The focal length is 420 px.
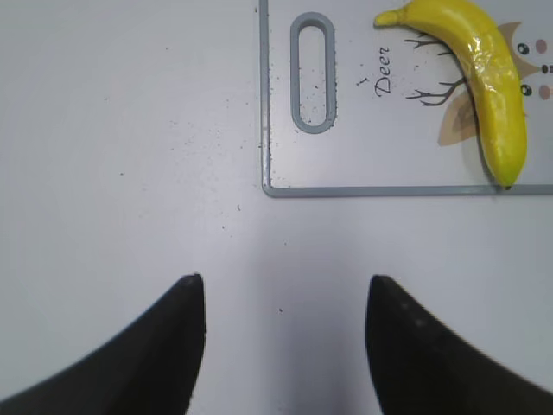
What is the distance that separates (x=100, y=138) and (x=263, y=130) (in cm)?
14.9

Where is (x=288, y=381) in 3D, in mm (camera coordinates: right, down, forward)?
(8, 160, 366)

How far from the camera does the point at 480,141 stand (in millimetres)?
370

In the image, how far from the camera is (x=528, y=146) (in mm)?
376

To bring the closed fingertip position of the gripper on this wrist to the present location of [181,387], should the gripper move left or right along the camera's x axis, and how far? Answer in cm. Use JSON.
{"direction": "left", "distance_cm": 2.4}

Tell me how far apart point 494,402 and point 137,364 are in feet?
0.190

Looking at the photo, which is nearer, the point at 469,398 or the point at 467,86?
the point at 469,398

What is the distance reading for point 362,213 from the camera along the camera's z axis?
379 mm

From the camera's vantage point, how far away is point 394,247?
0.375 meters

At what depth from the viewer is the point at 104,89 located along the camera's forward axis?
393 mm

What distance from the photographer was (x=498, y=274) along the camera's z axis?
372 mm

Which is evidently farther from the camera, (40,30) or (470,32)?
(40,30)

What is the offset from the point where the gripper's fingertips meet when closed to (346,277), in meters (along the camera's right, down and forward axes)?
(0.058, 0.041, 0.254)

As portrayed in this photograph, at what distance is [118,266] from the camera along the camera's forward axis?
0.378 metres

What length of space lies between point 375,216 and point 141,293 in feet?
0.716

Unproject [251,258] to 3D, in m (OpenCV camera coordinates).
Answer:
(-0.025, 0.056, 0.377)

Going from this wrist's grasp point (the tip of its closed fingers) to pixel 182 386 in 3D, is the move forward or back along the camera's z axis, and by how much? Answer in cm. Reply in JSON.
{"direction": "back", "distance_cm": 2.1}

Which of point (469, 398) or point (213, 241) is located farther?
point (213, 241)

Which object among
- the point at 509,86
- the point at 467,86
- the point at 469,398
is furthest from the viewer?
the point at 467,86

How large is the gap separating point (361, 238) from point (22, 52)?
0.356m

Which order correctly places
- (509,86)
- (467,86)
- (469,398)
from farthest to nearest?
(467,86), (509,86), (469,398)

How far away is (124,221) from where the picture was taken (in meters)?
0.382

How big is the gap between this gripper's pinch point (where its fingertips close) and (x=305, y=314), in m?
0.262

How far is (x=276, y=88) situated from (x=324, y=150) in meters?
0.071

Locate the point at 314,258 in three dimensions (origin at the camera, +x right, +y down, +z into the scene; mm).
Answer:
(31, 56, 376)

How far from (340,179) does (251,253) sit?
10.3 centimetres

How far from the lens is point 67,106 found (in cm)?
39.2
